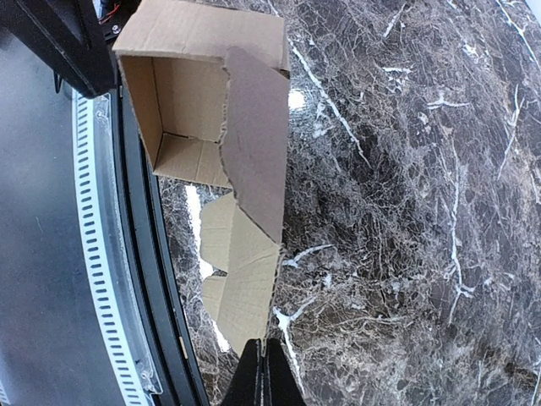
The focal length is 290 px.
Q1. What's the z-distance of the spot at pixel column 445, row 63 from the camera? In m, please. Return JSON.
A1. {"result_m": 0.309}

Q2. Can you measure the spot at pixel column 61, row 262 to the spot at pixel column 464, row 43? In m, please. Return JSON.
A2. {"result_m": 0.656}

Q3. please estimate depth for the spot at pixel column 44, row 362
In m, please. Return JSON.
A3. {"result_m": 0.321}

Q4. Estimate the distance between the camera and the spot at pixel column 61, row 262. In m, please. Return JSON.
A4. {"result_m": 0.329}

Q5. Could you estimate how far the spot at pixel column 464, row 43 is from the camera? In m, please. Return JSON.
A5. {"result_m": 0.308}

